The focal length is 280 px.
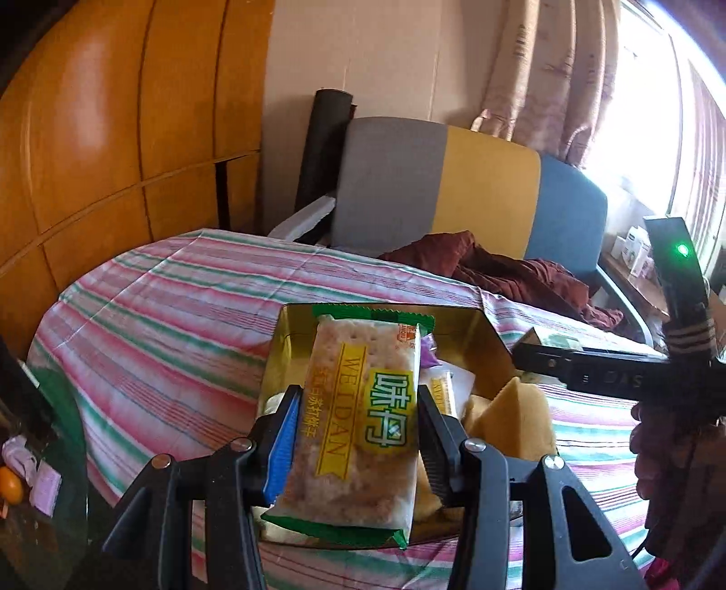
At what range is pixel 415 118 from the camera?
98.1cm

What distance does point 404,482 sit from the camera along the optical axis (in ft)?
0.276

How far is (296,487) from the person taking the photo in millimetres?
83

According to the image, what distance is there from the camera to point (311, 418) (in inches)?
3.93

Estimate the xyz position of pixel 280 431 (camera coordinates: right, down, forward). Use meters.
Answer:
(-0.024, 0.037, 0.081)

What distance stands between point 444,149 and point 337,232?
0.523 metres

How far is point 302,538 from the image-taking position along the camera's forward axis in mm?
151

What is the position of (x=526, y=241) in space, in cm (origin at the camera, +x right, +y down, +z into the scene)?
(63.7, -28.4, 88.0)

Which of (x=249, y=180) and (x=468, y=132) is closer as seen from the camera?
(x=468, y=132)

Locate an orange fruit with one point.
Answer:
[10, 484]

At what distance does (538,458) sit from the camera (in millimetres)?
157

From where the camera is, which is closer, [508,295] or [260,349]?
[260,349]

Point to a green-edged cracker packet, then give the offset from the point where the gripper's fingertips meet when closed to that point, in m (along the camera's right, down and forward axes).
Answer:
[358,427], offset (0.001, 0.006, -0.034)

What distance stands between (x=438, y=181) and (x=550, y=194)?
449 millimetres

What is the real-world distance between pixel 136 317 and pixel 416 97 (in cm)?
127.9

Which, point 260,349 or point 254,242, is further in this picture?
point 254,242

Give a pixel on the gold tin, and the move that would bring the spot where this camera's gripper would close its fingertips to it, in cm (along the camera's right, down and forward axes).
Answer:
(290,327), offset (-8.7, -2.1, 23.1)

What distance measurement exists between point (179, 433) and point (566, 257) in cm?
124.1

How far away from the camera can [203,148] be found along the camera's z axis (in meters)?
0.800

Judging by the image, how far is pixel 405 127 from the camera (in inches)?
33.53
